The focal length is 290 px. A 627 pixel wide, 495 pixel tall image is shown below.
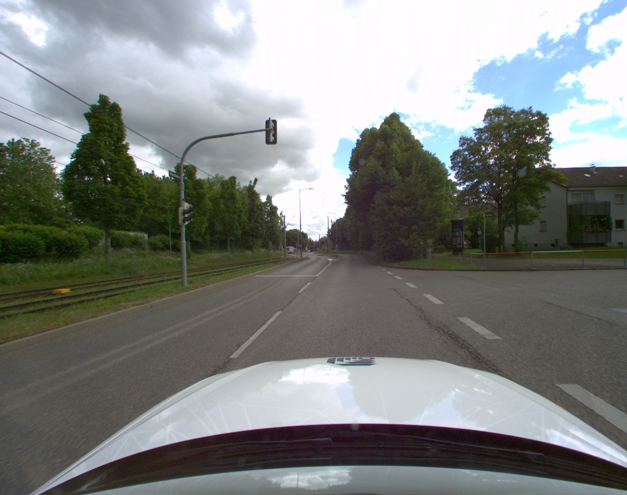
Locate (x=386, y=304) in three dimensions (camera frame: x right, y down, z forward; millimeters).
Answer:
(1982, 1491, 7671)

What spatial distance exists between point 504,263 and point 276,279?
1543cm

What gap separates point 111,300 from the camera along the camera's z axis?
409 inches

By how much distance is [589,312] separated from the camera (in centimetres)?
580

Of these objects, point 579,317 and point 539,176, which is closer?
point 579,317

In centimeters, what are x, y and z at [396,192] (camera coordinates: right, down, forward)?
(725, -470, 2460)

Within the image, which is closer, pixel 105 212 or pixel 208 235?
pixel 105 212

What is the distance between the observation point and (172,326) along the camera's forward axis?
21.4 ft

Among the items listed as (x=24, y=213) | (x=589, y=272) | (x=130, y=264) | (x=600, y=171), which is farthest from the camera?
(x=24, y=213)

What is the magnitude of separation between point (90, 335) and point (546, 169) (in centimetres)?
2924

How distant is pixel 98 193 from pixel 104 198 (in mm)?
446

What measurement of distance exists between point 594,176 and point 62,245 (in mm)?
47840

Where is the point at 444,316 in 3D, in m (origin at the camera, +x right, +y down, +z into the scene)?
(2.89, 1.49, 6.11)

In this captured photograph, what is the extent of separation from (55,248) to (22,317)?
61.4 feet

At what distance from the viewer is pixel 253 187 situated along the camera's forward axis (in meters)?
50.8

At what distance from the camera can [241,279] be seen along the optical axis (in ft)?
49.8

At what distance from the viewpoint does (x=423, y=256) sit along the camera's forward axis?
1028 inches

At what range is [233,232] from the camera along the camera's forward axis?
131 feet

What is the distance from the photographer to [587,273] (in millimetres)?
12601

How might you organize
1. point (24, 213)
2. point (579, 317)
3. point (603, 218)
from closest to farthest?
point (579, 317) → point (603, 218) → point (24, 213)

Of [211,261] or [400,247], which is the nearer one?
[400,247]

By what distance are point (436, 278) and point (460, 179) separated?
16151 millimetres

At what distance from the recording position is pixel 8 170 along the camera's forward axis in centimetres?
4165
